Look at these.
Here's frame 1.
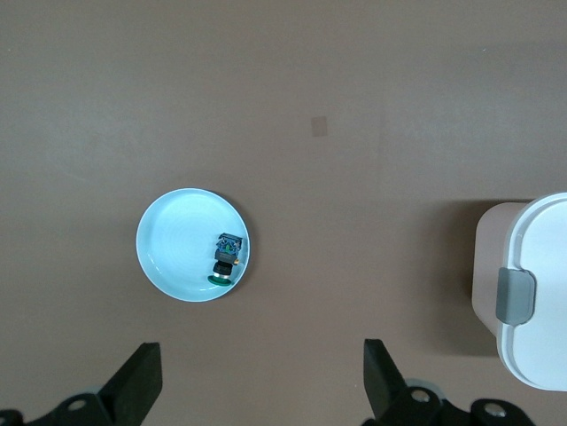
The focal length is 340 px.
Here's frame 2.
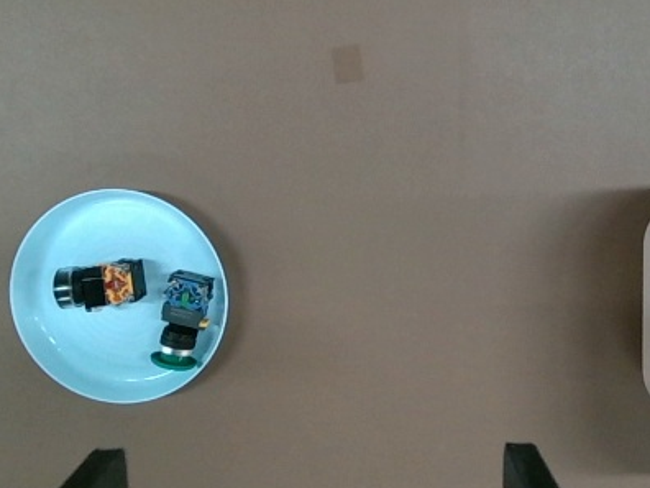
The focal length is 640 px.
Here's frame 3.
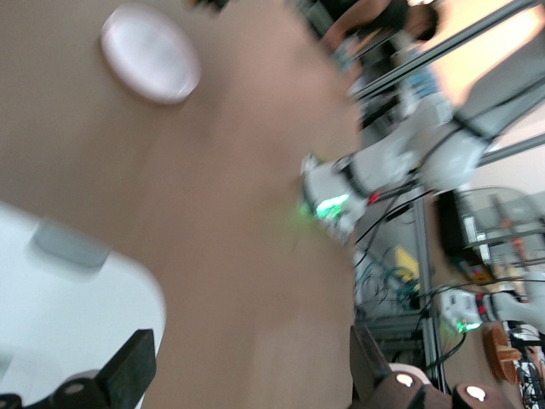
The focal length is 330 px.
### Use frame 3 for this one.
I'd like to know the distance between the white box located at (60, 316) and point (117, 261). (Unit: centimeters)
7 cm.

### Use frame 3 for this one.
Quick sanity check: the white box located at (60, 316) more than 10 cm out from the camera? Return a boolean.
True

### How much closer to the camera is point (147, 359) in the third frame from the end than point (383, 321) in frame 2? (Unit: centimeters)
42 cm.

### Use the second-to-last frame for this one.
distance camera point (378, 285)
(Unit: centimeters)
55 cm.

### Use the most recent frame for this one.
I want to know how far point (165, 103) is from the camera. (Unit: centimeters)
66 cm.

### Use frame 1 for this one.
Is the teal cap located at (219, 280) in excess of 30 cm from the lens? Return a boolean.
True

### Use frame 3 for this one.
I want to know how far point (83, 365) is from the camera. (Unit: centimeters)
30 cm.

